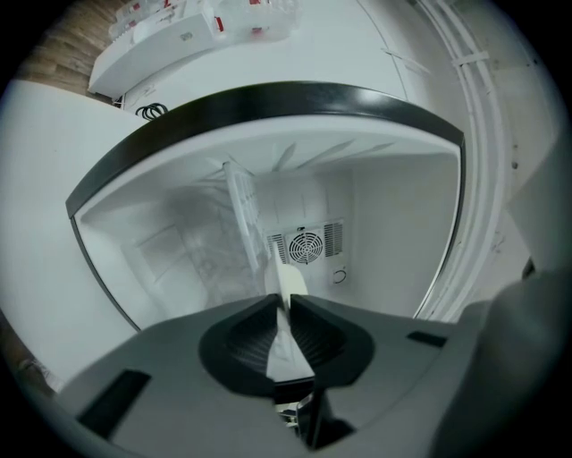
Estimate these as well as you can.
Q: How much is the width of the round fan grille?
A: 3.1 in
